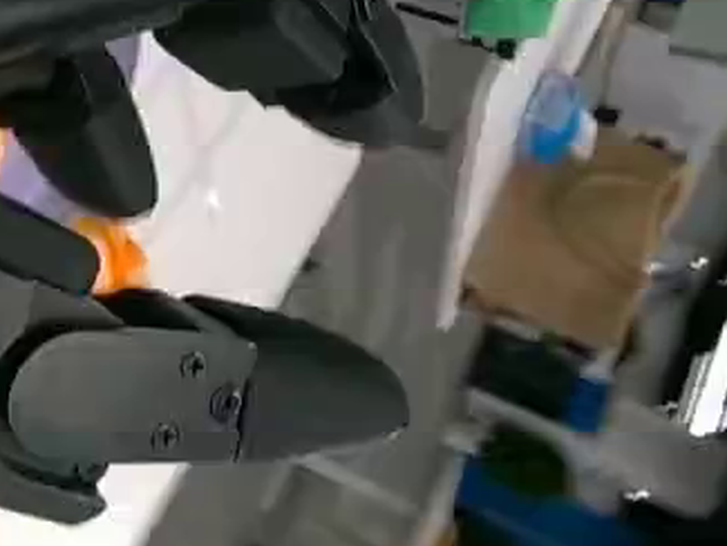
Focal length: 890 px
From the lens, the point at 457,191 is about 1.100 metres away.
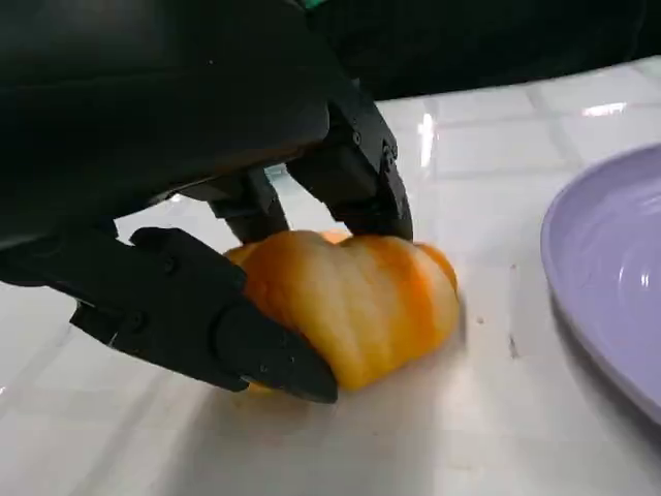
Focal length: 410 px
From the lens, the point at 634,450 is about 0.116 metres away.
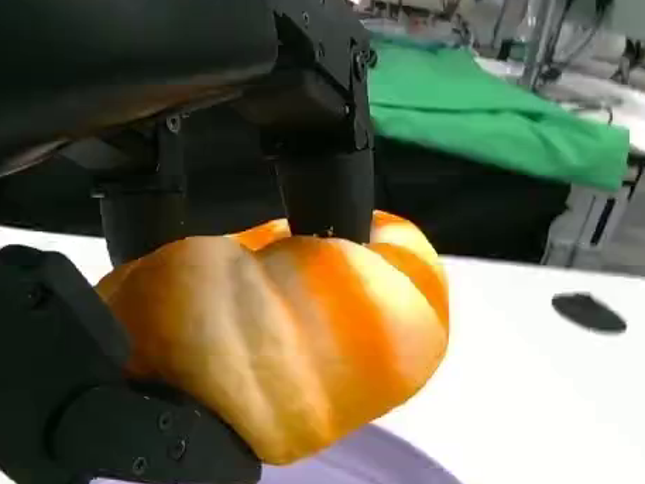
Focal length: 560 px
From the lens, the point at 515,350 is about 0.404 metres away.
